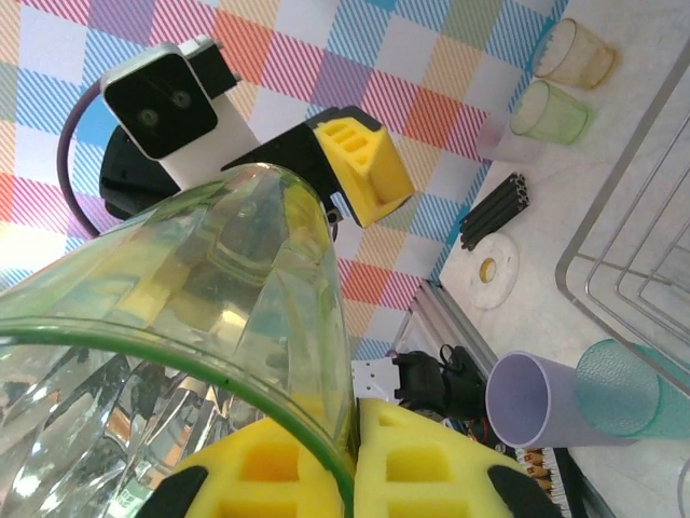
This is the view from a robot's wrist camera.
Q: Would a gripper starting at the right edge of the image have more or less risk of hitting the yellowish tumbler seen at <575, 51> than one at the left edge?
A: more
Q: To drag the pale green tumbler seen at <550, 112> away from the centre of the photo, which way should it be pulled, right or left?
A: right
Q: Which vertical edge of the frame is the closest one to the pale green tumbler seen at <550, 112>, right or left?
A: right
